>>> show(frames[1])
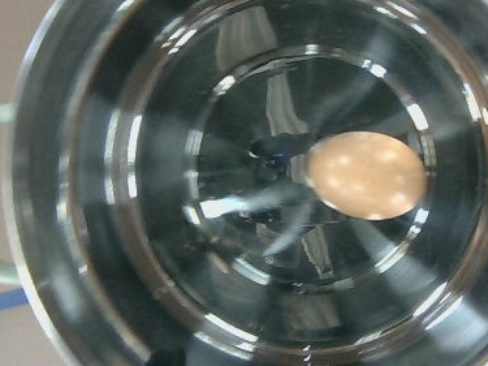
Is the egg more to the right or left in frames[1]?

right

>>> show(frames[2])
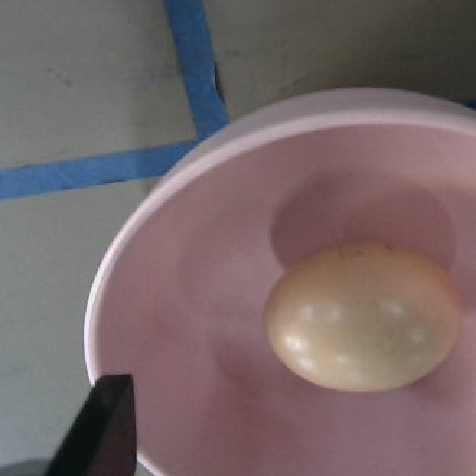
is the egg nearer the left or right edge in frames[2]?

right

